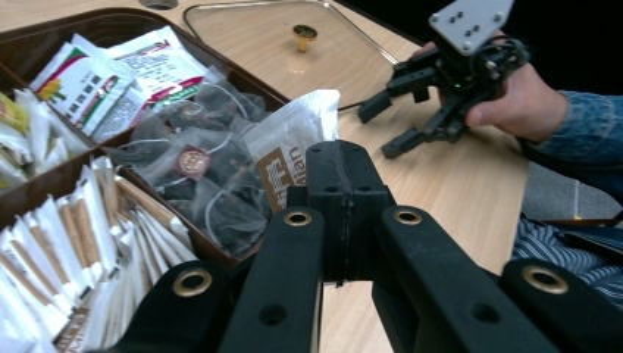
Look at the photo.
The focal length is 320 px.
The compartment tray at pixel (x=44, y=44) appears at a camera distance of 10 inches.
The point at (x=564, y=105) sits 13 inches from the camera.
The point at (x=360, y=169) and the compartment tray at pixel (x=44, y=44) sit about 12 inches from each other.
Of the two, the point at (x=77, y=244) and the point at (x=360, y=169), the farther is the point at (x=77, y=244).
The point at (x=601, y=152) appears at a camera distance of 13 inches.
